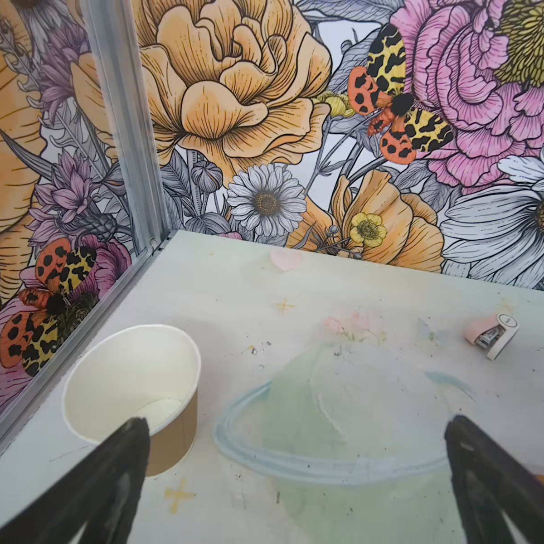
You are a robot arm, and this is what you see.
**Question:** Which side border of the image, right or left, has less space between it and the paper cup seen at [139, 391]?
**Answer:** left

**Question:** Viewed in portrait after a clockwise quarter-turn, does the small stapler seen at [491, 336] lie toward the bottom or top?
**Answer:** bottom

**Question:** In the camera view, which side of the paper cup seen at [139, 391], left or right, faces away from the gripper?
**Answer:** left

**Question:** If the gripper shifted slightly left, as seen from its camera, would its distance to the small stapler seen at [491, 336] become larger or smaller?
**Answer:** larger

